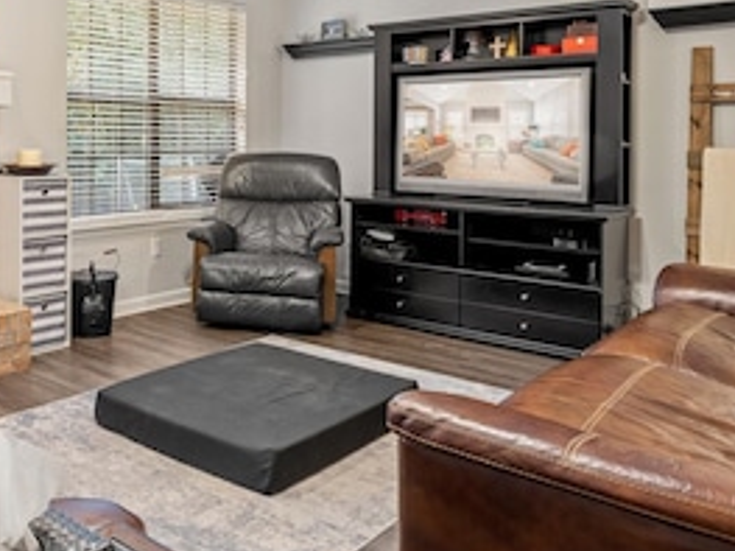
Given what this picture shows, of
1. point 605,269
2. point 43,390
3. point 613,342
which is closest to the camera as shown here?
point 613,342

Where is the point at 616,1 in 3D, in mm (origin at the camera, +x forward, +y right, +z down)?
(4701, 1383, -1587)

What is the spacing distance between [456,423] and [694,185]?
12.0ft

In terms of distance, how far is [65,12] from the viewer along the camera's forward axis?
4.40 m

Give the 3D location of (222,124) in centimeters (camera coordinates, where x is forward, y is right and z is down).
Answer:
(580, -110, -114)

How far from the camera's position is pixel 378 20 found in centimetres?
566

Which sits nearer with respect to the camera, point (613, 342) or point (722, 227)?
point (613, 342)

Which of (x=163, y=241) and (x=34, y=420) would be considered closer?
(x=34, y=420)

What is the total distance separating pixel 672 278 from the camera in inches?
137

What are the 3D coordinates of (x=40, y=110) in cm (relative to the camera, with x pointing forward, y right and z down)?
(435, -194, -97)

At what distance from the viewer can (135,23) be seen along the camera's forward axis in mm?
4937

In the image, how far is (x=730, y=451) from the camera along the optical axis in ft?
7.03

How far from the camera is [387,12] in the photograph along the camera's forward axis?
221 inches

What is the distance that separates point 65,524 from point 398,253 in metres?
4.33

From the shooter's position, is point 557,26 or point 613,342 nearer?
point 613,342

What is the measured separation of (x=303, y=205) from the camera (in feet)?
17.5

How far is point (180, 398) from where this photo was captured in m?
3.09

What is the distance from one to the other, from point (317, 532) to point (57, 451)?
1034 mm

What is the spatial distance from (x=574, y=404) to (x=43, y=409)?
2.16m

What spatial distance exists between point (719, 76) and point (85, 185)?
147 inches

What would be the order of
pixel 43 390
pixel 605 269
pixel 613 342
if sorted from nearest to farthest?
1. pixel 613 342
2. pixel 43 390
3. pixel 605 269

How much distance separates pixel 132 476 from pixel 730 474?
1.88 meters

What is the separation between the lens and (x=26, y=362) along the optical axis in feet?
12.6
